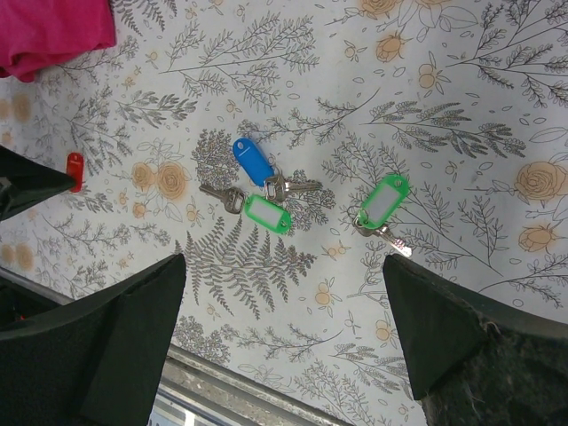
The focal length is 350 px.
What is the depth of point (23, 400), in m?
0.062
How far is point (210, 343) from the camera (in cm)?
36.5
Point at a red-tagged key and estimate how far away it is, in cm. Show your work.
Pixel: (75, 161)
Edge pixels: (75, 153), (75, 192)
Span in pixels = 192 − 153 = 39 px
Actual span ≈ 4.7 cm
Distance from the camera = focal length × actual span ÷ span in pixels = 350 × 4.7 ÷ 39 = 42.2 cm
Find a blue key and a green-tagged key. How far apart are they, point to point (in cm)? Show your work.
Blue key: at (249, 157), depth ≈ 30.4 cm
Green-tagged key: at (391, 191), depth ≈ 27.1 cm
Difference in the image plane ≈ 11.9 cm
Depth difference = 30.4 − 27.1 = 3.3 cm
Total distance = √(difference in the image plane² + depth difference²) = √(11.9² + 3.3²) = 12.3 cm
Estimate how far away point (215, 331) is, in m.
0.361
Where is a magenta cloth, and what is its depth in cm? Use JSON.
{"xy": [44, 33], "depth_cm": 37.2}
